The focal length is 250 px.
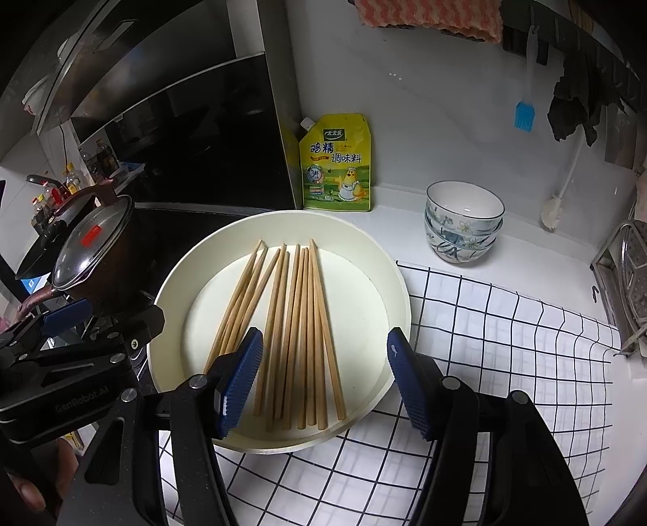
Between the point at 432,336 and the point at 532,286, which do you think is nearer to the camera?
the point at 432,336

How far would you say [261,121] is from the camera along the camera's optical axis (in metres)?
0.316

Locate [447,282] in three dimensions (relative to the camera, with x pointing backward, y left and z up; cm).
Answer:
(-31.0, -16.6, -0.9)

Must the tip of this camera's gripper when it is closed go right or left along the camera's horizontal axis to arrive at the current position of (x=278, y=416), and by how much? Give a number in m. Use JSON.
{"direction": "left", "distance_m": 0.048}

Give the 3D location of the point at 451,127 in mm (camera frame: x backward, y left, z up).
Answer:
(-300, -197, 232)

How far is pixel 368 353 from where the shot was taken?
0.258m

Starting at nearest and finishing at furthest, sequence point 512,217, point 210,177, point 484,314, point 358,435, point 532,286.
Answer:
1. point 358,435
2. point 484,314
3. point 532,286
4. point 512,217
5. point 210,177

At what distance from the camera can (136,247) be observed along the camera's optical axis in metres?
0.285

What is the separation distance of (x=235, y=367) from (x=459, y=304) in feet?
1.001

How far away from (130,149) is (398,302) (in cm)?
72.7

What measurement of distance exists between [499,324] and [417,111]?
336mm

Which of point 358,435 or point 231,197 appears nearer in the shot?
point 358,435

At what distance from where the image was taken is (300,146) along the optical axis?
15.46 inches

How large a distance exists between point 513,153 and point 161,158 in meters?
0.708

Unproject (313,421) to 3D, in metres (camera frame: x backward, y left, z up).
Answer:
(-0.214, 0.011, -0.142)

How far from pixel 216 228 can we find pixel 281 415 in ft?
1.256

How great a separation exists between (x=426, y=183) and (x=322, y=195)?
191mm

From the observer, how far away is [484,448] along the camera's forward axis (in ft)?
0.611

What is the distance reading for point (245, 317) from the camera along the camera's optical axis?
29.2cm

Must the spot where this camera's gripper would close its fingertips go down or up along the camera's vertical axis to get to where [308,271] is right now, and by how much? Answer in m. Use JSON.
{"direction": "up", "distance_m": 0.043}

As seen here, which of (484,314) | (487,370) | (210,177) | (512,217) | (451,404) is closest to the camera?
(451,404)

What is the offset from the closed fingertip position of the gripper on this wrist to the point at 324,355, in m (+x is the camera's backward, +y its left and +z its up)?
(-0.132, 0.002, -0.049)

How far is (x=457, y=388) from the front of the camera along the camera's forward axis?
0.227ft

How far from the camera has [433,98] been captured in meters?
0.276

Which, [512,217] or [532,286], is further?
[512,217]

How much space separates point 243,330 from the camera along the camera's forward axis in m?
0.284

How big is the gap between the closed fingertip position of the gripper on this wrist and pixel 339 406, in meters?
0.131
